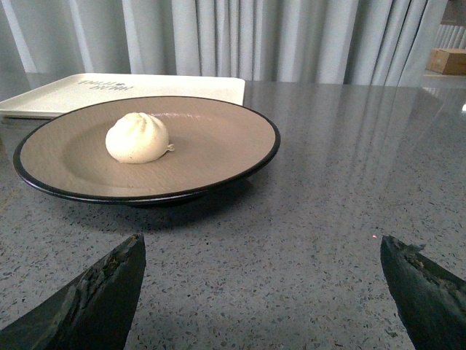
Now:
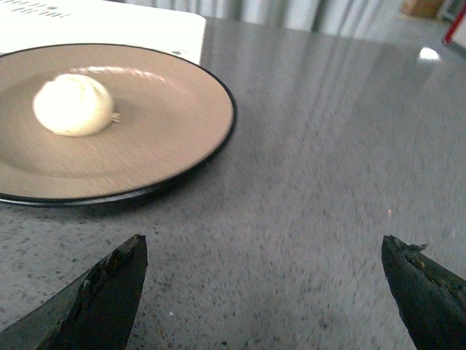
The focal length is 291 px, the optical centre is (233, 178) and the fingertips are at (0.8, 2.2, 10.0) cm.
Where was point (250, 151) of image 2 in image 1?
[294, 177]
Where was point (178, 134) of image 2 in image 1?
[225, 158]
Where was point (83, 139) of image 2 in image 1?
[143, 165]
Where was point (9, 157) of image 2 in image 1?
[83, 175]
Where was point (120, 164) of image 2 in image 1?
[174, 181]
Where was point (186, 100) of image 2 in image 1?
[232, 133]
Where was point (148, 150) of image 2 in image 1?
[199, 171]
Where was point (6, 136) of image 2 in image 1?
[81, 164]
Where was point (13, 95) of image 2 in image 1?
[89, 135]
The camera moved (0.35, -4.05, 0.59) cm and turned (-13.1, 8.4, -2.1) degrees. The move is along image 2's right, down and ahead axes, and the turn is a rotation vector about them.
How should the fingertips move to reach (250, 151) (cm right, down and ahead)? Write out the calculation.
In image 1: (294, 177)
Lens distortion: small
Without the rotation = (294, 177) rotated by (13.1, -8.4, 2.1) degrees = (253, 111)
Disparity in y = 111 − 151 = -40 px
Pixels from centre = 111 − 178 = -67 px
Depth = (focal length × move down − pixels from centre × move ahead) / disparity = (291 × (-4.05) − (-67) × 0.59) / (-40) = (-1178.55 − (-39.53)) / (-40) = -1139.02 / (-40) = 28.5 cm
Right of the camera = (x − centre x) × depth / focal length = (250 − 233) × 28.5 / 291 = 1.7 cm
Down from the camera = (y − centre y) × depth / focal length = (151 − 178) × 28.5 / 291 = -2.6 cm
From the fingertips = (right, down, depth) − fingertips = (1.7, -2.6, 28.5) − (0.8, 2.2, 10.0) = (0.9, -4.8, 18.5) cm
Would closing now pinch that exact spot? no
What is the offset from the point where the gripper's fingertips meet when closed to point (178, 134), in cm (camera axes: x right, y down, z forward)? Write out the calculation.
In image 1: (225, 158)
Lens distortion: small
Without the rotation = (225, 158) rotated by (13.1, -8.4, 2.1) degrees = (182, 87)
Disparity in y = 87 − 134 = -47 px
Pixels from centre = 87 − 178 = -91 px
Depth = (focal length × move down − pixels from centre × move ahead) / disparity = (291 × (-4.05) − (-91) × 0.59) / (-47) = (-1178.55 − (-53.69)) / (-47) = -1124.86 / (-47) = 23.9 cm
Right of the camera = (x − centre x) × depth / focal length = (178 − 233) × 23.9 / 291 = -4.5 cm
Down from the camera = (y − centre y) × depth / focal length = (134 − 178) × 23.9 / 291 = -3.6 cm
From the fingertips = (right, down, depth) − fingertips = (-4.5, -3.6, 23.9) − (0.8, 2.2, 10.0) = (-5.3, -5.8, 13.9) cm
Would closing now pinch that exact spot? no
